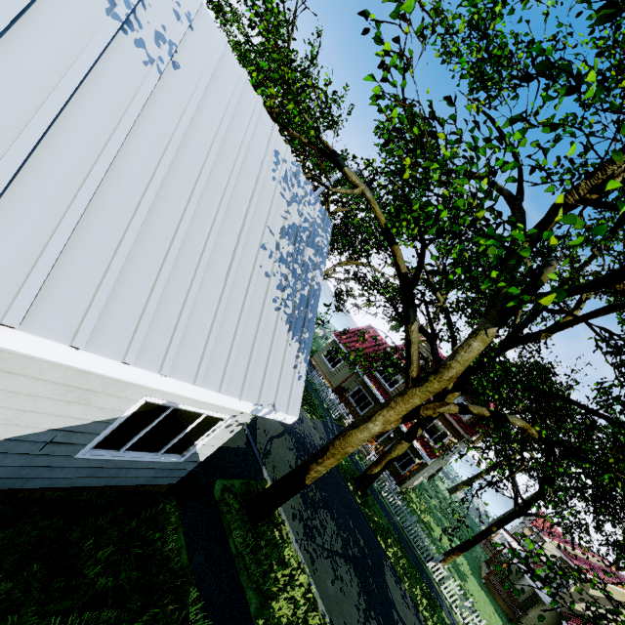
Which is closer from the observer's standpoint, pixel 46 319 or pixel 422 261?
pixel 46 319

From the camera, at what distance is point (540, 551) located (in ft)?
23.0

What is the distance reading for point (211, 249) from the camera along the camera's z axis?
4.21m

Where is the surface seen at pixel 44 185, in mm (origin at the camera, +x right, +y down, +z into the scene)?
(-2250, -1070, 2623)

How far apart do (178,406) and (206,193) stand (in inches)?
126

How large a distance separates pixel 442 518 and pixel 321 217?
32287 mm

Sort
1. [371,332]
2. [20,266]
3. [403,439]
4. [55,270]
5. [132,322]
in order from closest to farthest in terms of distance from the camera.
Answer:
[20,266], [55,270], [132,322], [403,439], [371,332]

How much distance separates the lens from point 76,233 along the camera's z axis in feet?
9.27

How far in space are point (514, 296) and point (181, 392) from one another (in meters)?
7.26

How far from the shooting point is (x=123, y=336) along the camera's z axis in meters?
3.18

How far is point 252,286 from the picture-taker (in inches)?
196

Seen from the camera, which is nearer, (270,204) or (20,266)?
(20,266)

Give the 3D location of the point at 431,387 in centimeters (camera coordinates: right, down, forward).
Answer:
(276, 174, 726)

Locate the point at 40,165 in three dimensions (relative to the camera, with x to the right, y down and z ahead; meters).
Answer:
(-2.26, -1.22, 2.60)

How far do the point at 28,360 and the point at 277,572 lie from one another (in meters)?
7.71

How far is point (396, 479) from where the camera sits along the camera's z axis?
21969mm

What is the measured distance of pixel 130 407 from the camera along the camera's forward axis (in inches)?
171

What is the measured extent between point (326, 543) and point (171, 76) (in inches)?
506

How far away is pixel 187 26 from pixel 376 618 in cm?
1505

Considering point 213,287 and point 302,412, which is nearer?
point 213,287

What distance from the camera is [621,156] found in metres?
3.05

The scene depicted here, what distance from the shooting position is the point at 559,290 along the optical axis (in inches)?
106

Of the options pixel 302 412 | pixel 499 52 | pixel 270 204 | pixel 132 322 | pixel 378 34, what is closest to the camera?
pixel 132 322
